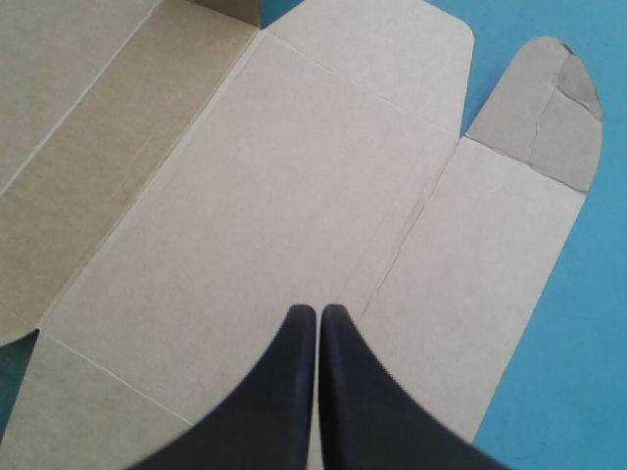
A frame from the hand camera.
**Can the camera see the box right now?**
yep

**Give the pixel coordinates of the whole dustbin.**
no whole dustbin in this image

